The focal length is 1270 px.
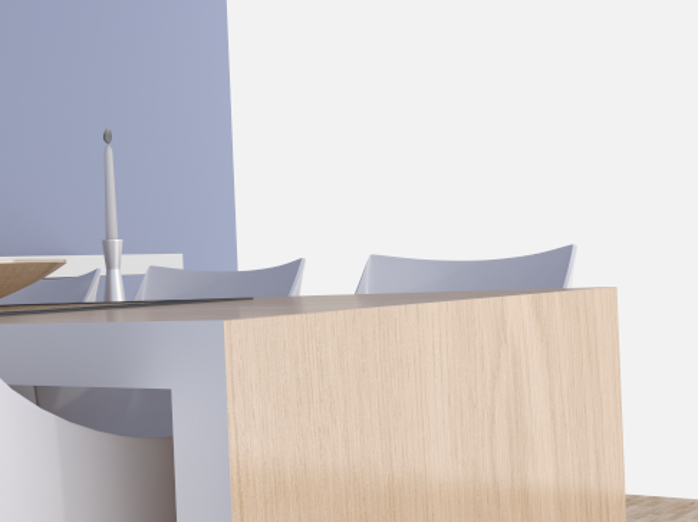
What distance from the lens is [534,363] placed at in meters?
1.78

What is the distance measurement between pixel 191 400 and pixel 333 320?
205 mm

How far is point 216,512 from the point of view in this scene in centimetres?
121

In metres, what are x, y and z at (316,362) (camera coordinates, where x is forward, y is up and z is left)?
(1.33, -0.11, 0.03)

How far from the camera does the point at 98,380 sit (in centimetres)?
129

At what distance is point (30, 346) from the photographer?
134 cm

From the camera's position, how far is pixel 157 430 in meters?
2.76

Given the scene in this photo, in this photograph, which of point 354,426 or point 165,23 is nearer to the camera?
point 354,426

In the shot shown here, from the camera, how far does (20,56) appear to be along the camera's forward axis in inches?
162

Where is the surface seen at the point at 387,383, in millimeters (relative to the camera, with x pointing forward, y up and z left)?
(1446, -139, -42)

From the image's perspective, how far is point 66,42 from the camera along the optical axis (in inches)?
169

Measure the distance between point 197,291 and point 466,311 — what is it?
4.37 feet

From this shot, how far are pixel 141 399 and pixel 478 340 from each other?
53.2 inches

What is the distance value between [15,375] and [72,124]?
10.0ft

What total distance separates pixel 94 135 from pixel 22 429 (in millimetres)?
3300

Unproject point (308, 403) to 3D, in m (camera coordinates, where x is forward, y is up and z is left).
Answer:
(1.31, -0.15, 0.04)

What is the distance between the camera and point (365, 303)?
1.62 meters

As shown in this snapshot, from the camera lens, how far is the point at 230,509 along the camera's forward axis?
1.20 m

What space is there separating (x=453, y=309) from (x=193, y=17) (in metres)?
3.51

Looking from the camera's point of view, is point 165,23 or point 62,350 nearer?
point 62,350

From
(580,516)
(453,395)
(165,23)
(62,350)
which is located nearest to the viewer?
(62,350)

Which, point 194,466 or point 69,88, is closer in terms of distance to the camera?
point 194,466

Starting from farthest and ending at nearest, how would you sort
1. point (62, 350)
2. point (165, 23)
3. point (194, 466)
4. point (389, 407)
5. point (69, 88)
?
point (165, 23) → point (69, 88) → point (389, 407) → point (62, 350) → point (194, 466)
